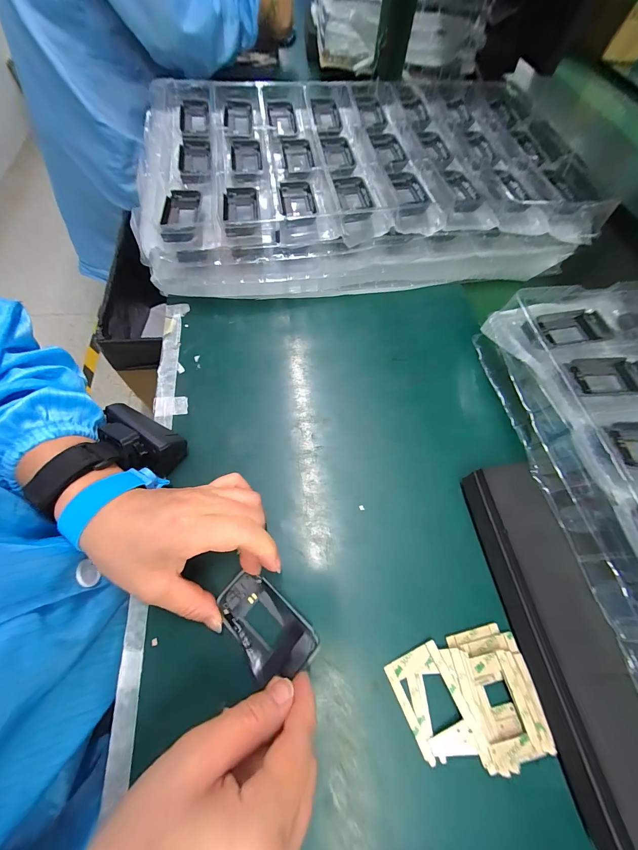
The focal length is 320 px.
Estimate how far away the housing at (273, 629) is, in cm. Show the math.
Opposite edges: (239, 572), (295, 675)
Real size ≈ 8.3 cm
Size in the image = √((295 − 239)² + (675 − 572)²) = 117 px
Depth = focal length × real size / size in the image = 320 × 8.3 / 117 = 22.7 cm
